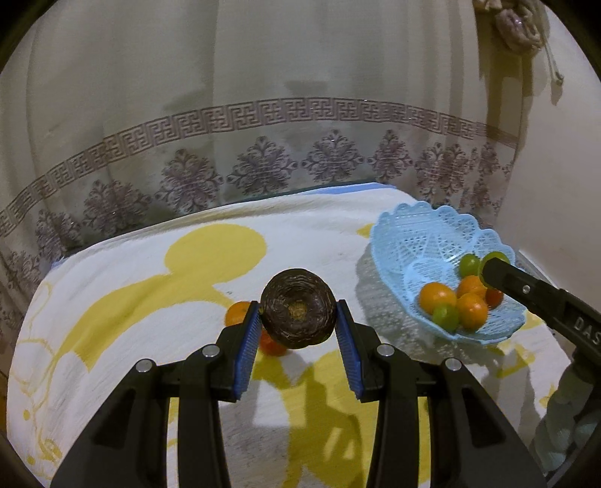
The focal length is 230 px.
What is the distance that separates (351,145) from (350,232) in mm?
243

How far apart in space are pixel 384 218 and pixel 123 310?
1.109 feet

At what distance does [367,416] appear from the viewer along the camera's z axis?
146mm

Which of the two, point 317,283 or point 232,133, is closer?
point 317,283

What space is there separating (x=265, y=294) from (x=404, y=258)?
8.79 inches

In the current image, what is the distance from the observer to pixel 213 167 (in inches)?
15.68

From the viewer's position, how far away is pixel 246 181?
1.424 feet

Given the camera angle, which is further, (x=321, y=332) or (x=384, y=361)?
(x=321, y=332)

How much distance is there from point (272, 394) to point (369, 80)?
0.538m

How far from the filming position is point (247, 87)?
0.318 metres

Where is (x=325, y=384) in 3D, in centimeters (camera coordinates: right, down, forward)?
(2.3, 11.8, 17.4)

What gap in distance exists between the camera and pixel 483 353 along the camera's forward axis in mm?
164

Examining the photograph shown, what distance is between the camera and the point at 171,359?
184 millimetres

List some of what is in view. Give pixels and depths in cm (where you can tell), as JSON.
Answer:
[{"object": "basket", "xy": [413, 233], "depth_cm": 28.8}, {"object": "patterned curtain", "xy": [263, 131], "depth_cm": 38.0}, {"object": "white-and-yellow towel", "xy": [150, 300], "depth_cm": 23.4}, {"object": "red tomato", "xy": [271, 345]}]

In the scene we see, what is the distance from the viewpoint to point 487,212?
0.715 meters

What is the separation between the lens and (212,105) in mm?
322

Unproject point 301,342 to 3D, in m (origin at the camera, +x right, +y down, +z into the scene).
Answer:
(0.002, 0.045, 0.103)

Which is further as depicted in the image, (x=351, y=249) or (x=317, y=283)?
(x=351, y=249)
